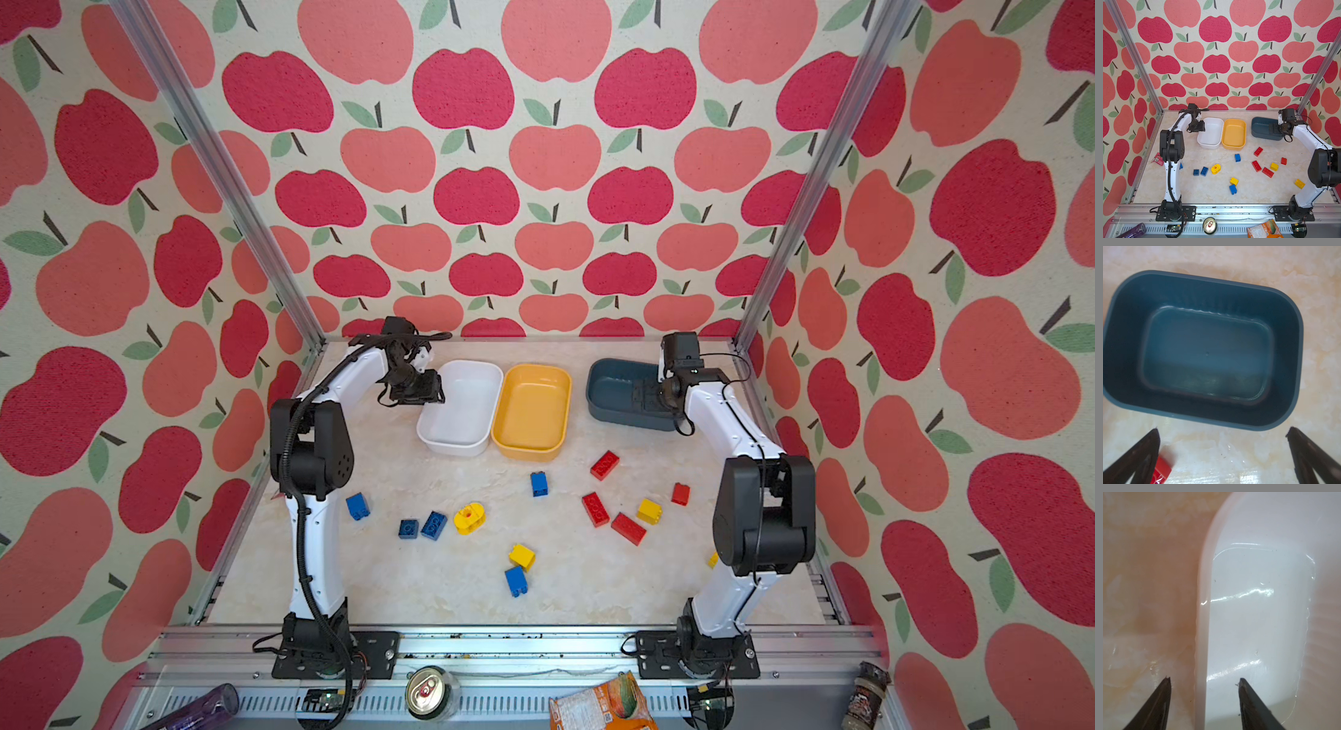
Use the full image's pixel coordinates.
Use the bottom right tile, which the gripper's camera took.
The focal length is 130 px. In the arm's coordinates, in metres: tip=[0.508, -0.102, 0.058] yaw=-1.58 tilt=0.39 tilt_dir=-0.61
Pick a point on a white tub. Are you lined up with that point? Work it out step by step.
White tub: at (1254, 615)
Spot straight below the gripper: (1193, 654)
Offset right in the picture ≈ 0.064 m
Offset up in the picture ≈ 0.037 m
Picture right, in the arm's axes = (cos(yaw), sin(yaw)) = (cos(-1.58), sin(-1.58)) = (-0.009, -1.000)
Picture up, in the arm's axes = (-sin(yaw), cos(yaw)) = (1.000, -0.009)
Move = offset right * picture right + offset up * picture up = 0.064 * (-0.009, -1.000) + 0.037 * (1.000, -0.009) = (0.036, -0.064) m
New position = tip + move = (0.508, -0.102) + (0.036, -0.064) = (0.544, -0.166) m
Distance to move = sqrt(0.036^2 + (-0.064)^2) = 0.073 m
Lined up (within 0.02 m)? 0.073 >= 0.02, so no
